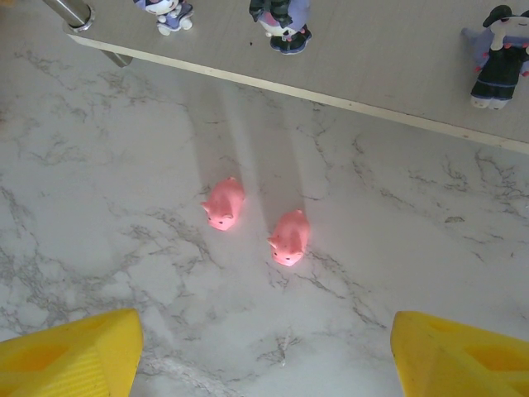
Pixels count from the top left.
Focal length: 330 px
(1) How far does the camera sit from the pink pig located at (x=223, y=207)? (in mm) No need to be exact.
Solution: The depth is 290 mm.
(2) Depth to the silver shelf leg located at (x=81, y=22), please. (in mm) No need to be exact.
Solution: That's 308 mm.
(3) How much is the width of the pink pig located at (x=223, y=207)? (in mm) No need to be exact.
Solution: Just about 31 mm.
(4) Measure longest side of the pink pig located at (x=223, y=207). (in mm) No need to be exact.
Solution: Maybe 45 mm.
